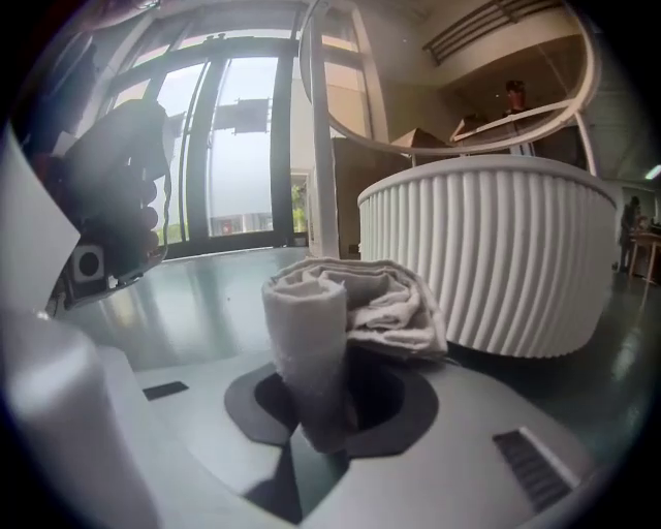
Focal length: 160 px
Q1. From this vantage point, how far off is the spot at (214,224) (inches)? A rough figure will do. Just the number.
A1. 46

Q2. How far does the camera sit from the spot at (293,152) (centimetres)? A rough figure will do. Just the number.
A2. 126

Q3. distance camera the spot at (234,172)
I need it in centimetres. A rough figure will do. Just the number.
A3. 113

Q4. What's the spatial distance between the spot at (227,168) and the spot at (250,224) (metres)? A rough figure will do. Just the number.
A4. 0.56

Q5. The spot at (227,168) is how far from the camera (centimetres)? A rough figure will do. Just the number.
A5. 110

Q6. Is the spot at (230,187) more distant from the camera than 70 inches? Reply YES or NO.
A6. NO

